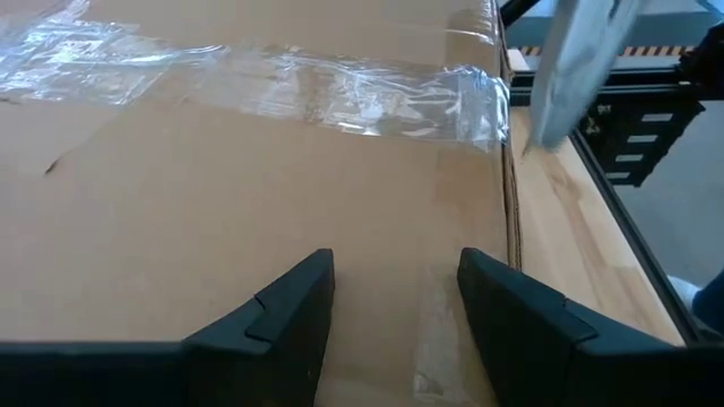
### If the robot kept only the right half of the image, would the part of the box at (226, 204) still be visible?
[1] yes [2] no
2

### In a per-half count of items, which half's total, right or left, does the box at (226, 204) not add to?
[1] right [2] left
1

